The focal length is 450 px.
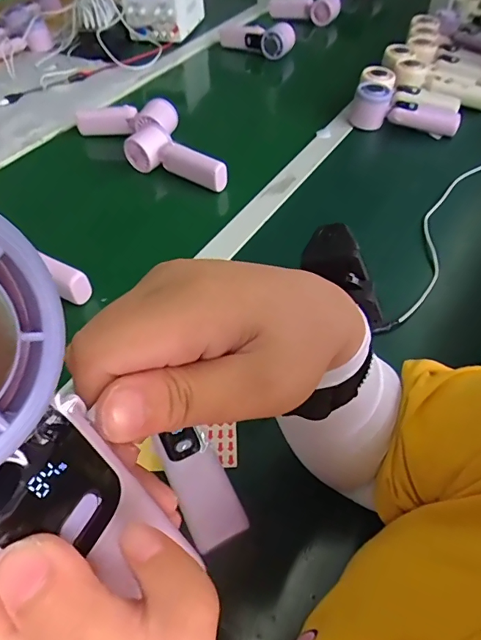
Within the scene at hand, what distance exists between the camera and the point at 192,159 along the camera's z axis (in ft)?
2.086

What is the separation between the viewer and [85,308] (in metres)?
0.521

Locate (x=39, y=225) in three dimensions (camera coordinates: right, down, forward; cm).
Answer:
(-31.3, -14.7, 70.1)

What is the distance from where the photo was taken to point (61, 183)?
2.339 feet

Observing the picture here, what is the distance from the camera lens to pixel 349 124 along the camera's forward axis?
737 millimetres

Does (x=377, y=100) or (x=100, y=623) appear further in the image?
(x=377, y=100)

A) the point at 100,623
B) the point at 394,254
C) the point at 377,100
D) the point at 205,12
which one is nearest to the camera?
the point at 100,623

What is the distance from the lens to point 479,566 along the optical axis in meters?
0.205

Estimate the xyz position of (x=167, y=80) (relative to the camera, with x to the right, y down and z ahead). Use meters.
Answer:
(-0.177, -0.582, 1.088)

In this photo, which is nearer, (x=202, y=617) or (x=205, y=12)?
(x=202, y=617)

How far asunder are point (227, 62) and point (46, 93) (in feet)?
1.423

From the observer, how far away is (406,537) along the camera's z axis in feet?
0.842

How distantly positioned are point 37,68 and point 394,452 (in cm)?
104.6

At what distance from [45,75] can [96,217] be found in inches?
17.37

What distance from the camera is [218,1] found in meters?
1.135

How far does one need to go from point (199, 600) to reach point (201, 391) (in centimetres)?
5.6

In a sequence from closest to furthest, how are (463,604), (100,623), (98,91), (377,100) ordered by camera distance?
1. (100,623)
2. (463,604)
3. (377,100)
4. (98,91)

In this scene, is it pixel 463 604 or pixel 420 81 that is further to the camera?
pixel 420 81

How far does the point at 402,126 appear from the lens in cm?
71.6

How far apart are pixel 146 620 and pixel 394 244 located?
2.563 ft

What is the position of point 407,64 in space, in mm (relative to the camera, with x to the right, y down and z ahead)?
(282, -432, 757)

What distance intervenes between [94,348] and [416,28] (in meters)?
0.967

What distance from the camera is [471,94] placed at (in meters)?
0.747
